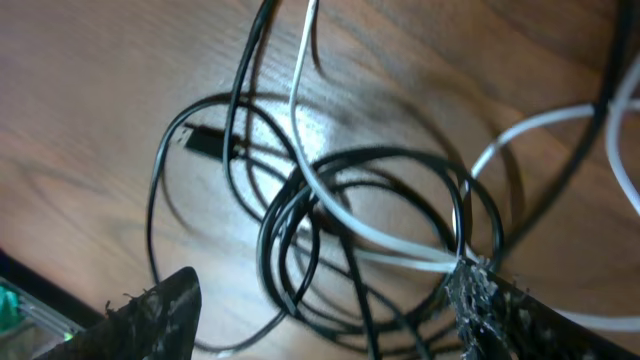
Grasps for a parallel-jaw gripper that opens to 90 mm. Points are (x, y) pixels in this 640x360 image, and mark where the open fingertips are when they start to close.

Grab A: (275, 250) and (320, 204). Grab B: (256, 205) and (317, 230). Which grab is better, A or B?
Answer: B

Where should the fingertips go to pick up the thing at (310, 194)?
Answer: [[240, 222], [346, 271]]

